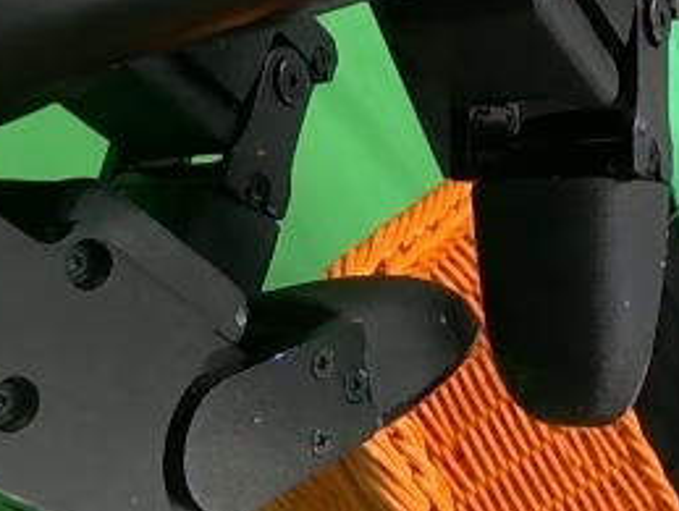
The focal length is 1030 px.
Work out how far the spot at x=583, y=446 is from the camera's viewpoint. [inches] Roughly 17.6 inches.
Work out how far the spot at x=384, y=72 is from the camera's viewpoint. [inches] Roughly 22.4 inches.
Work out how far the spot at x=363, y=93 is from the camera's viewpoint. [inches] Roughly 21.2 inches.
Work out how far the spot at x=407, y=504 is from the camera's viewpoint. [inches] Roughly 10.1 inches.
Work out how far the spot at x=87, y=365 is from the camera's viewpoint. [inches] Roughly 3.6 inches.
